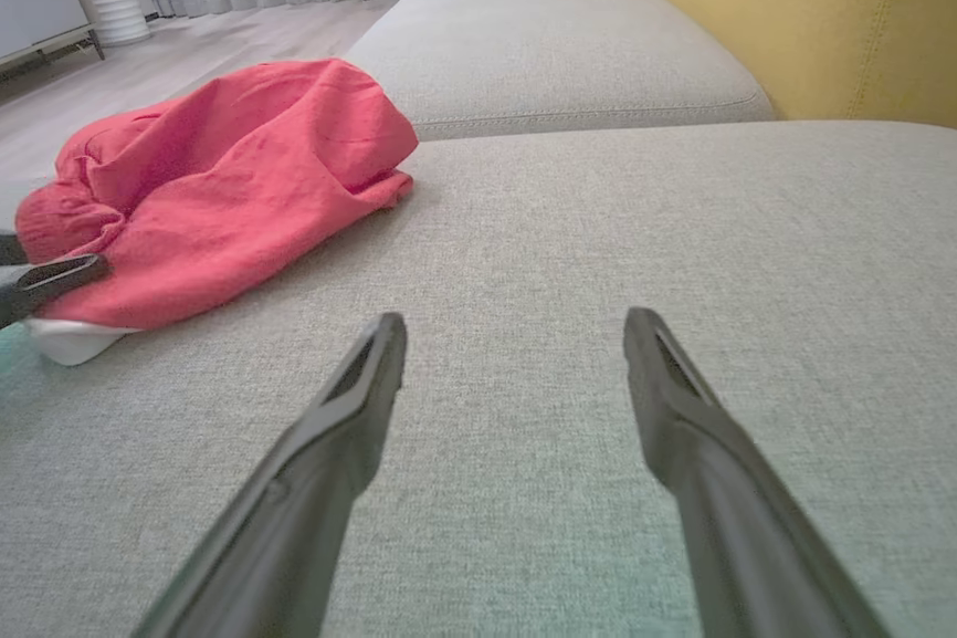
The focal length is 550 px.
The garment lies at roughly 26.8 centimetres from the camera.
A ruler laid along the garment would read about 19.3 centimetres.
